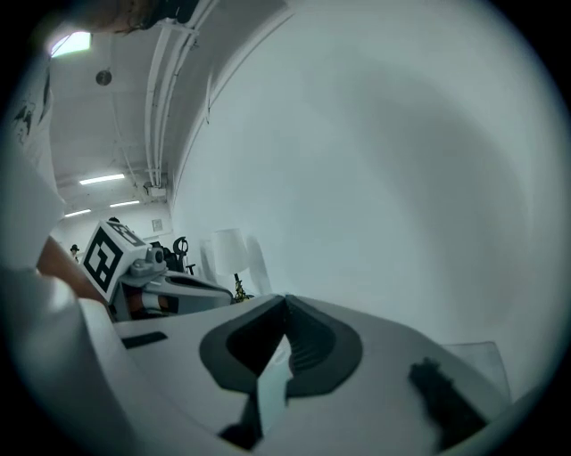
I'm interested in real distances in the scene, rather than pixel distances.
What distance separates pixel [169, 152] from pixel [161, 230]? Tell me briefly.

The estimated distance from pixel [161, 230] to pixel [169, 152] is 3.25 m.

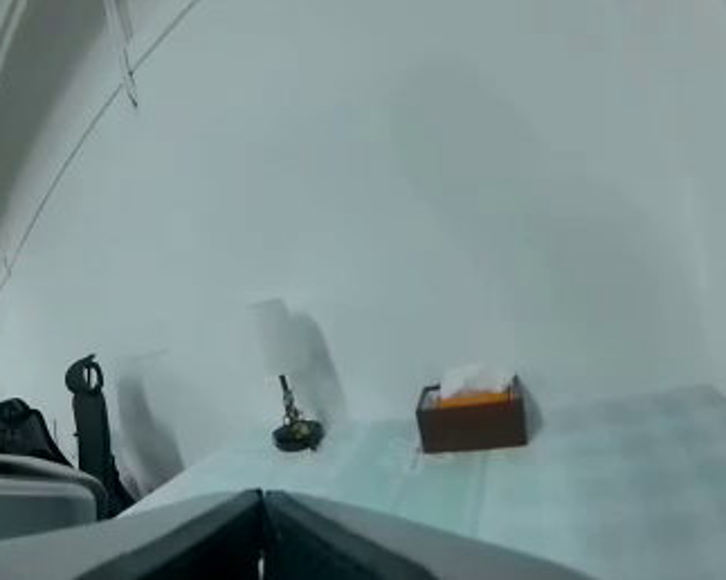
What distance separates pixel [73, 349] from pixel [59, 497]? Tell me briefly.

The estimated distance from pixel [59, 497] to pixel [73, 349] is 2.00 m.

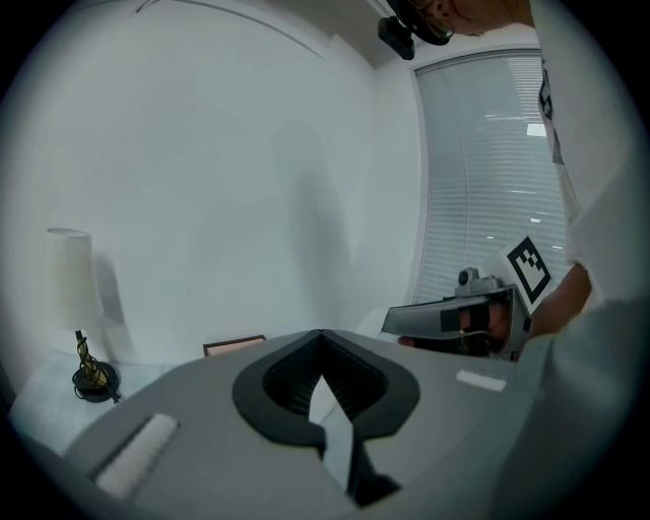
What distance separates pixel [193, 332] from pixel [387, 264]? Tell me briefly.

The estimated distance from pixel [387, 264] to pixel [193, 332] is 0.73 m.

